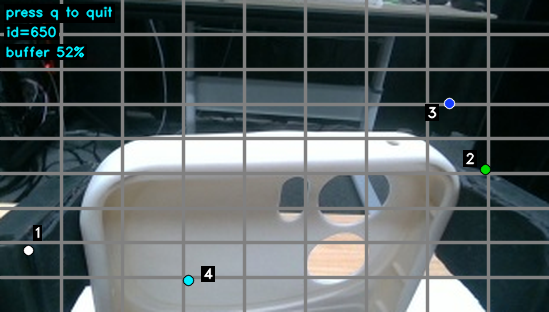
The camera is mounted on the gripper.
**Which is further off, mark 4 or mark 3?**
Mark 3.

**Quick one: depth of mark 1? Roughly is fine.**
6 cm.

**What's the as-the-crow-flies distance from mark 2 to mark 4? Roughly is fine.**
124 cm.

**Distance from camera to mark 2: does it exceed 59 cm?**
Yep.

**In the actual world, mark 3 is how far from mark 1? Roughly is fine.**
220 cm.

